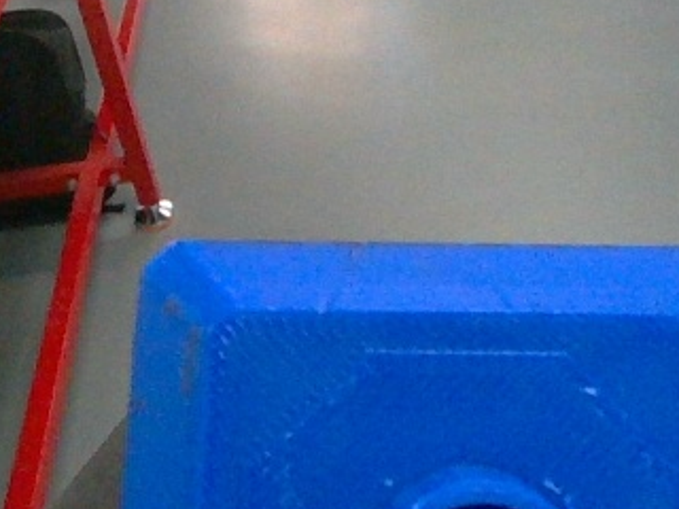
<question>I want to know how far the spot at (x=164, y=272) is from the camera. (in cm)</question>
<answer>7</answer>
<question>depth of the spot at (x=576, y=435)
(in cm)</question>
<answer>6</answer>
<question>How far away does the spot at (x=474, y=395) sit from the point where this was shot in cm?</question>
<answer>6</answer>
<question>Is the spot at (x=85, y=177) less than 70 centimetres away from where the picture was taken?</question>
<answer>No.</answer>
